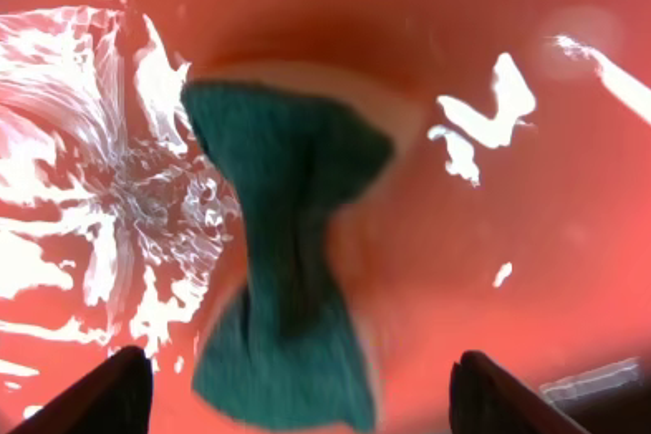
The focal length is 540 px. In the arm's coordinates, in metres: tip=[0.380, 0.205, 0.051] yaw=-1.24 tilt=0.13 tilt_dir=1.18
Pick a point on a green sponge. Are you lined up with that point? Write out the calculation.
Green sponge: pixel (285, 267)
Where the gripper would land: (312, 276)
Offset right in the picture ≈ -0.005 m
Offset up in the picture ≈ 0.003 m
Picture right, in the arm's axes = (cos(yaw), sin(yaw)) = (cos(-1.24), sin(-1.24)) = (0.325, -0.946)
Picture up, in the arm's axes = (-sin(yaw), cos(yaw)) = (0.946, 0.325)
Move = offset right × picture right + offset up × picture up = -0.005 × (0.325, -0.946) + 0.003 × (0.946, 0.325) = (0.001, 0.006) m
New position = tip + move = (0.380, 0.205) + (0.001, 0.006) = (0.381, 0.211) m
Length of the move = √(0.001² + 0.006²) = 0.006 m
Lined up (within 0.02 m)? 0.006 < 0.02, so yes
